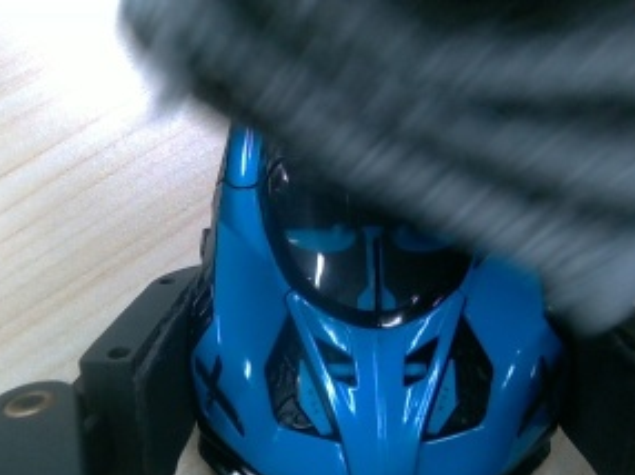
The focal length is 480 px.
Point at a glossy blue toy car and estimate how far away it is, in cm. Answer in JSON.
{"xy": [376, 356], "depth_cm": 7.3}
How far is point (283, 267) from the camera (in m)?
0.080
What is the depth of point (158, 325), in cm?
7.1
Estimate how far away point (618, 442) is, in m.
0.068
